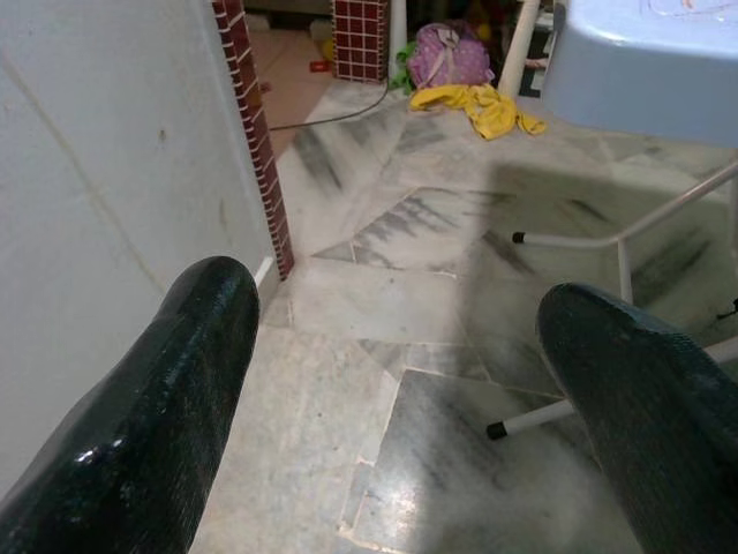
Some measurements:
Prompt: Need depth of the surface at (x=446, y=479) from the camera. Roughly is fine. Tell me briefly.
Response: About 31 in from the camera.

Prompt: Checking: how far is the yellow cloth at (x=484, y=106) from my camera right now? Roughly is fine. Tell me briefly.
Response: Close to 57 in.

Prompt: Compute the norm of the vector from the surface at (x=268, y=335) to the yellow cloth at (x=484, y=106). Roughly is fine. Answer in a sentence.
Response: They're about 39 in apart.

Prompt: Work out whether the surface at (x=268, y=335) or the surface at (x=136, y=377) is the more distant one. Answer in a sentence.
Response: My answer is the surface at (x=268, y=335).

Prompt: Estimate depth: the surface at (x=476, y=329). Roughly is fine. Answer in a sentence.
Response: It's 38 in away.

Prompt: Report the point-to-point distance between the surface at (x=136, y=377) and the surface at (x=446, y=479). Roughly is fine. Tell me briefly.
Response: Looks like 32 in.

